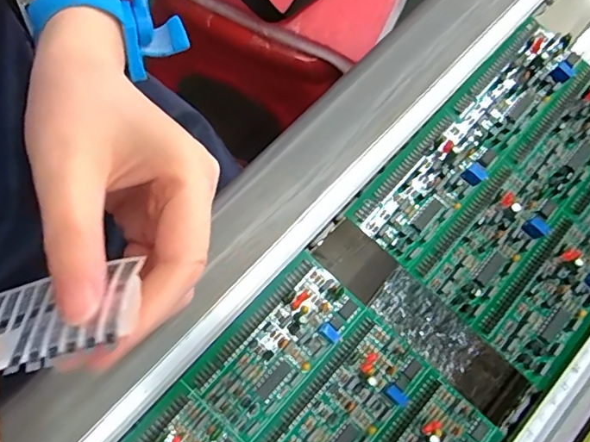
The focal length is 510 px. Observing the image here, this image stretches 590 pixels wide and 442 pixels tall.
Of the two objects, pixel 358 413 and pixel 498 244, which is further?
pixel 498 244

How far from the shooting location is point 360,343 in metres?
0.24

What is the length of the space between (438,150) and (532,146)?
53 millimetres

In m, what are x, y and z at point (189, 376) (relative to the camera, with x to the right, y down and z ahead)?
(-0.048, 0.071, 0.229)

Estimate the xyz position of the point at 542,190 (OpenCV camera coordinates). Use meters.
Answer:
(0.130, -0.016, 0.270)

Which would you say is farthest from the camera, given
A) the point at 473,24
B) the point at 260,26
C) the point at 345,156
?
the point at 260,26

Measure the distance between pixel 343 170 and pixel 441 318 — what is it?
0.502ft

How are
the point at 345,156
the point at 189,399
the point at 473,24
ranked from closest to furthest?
the point at 189,399 → the point at 345,156 → the point at 473,24

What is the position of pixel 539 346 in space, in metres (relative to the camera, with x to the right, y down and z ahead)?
(0.118, 0.061, 0.249)

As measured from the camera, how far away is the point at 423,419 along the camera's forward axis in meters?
0.24

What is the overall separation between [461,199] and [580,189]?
0.218 feet

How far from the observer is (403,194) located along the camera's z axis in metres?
0.26

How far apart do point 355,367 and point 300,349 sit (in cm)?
2.7

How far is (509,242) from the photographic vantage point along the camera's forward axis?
26.0cm

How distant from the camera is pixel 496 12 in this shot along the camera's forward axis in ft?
0.95

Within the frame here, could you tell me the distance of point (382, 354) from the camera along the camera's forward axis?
241mm

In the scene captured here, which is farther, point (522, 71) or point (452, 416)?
point (522, 71)

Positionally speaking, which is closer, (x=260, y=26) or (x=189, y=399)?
(x=189, y=399)

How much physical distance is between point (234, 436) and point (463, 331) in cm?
18.6

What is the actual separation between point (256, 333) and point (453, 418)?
0.10 metres

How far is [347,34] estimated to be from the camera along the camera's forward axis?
0.60 meters

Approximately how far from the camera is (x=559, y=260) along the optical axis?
26.1 cm

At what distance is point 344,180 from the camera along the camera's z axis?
25.0 centimetres
